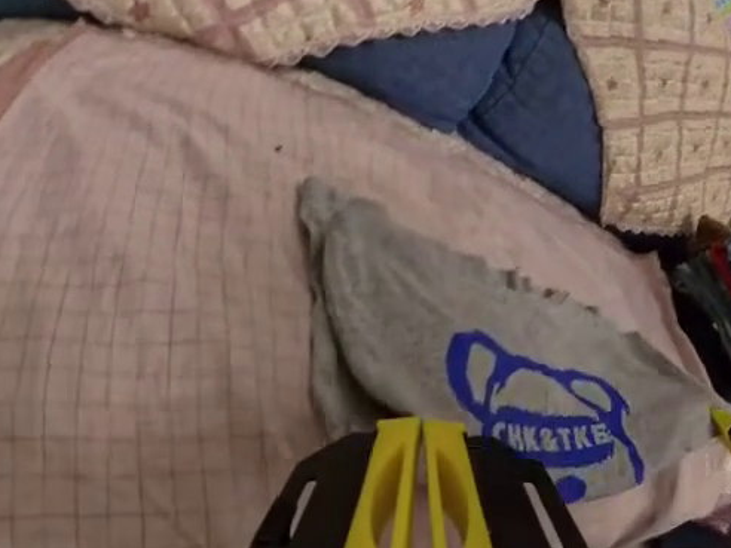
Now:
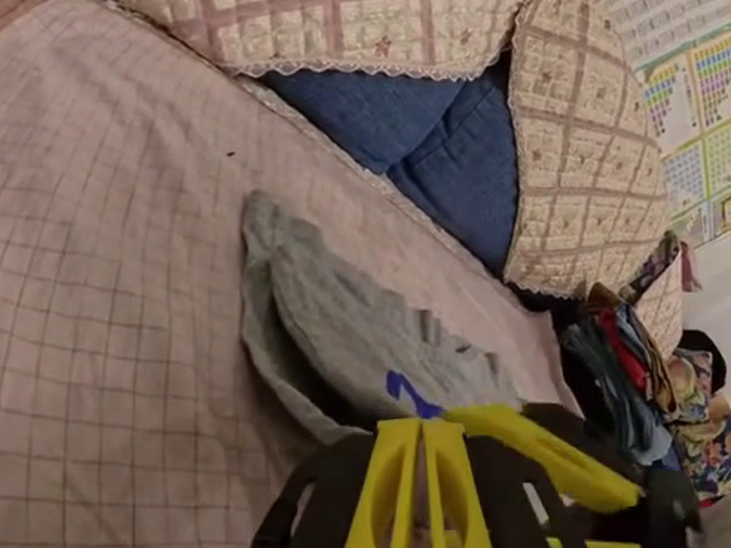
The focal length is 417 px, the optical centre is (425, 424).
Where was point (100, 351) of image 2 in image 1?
[163, 370]
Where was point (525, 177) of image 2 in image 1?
[603, 111]
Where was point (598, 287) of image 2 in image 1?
[705, 220]
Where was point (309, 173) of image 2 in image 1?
[367, 148]
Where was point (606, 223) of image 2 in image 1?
[703, 149]
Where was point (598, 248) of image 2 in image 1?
[698, 177]
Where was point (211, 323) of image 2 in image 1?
[273, 322]
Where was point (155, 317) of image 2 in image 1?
[214, 328]
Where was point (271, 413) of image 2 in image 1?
[341, 404]
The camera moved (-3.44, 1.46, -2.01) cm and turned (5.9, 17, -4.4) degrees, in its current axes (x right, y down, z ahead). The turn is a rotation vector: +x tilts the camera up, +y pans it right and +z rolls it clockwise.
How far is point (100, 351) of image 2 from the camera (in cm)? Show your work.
Match in image 1: (163, 370)
Lens distortion: too large to triangulate
Depth: about 19.5 cm
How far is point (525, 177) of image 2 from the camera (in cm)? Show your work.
Match in image 1: (603, 111)
Lens distortion: too large to triangulate
Depth: about 81.3 cm
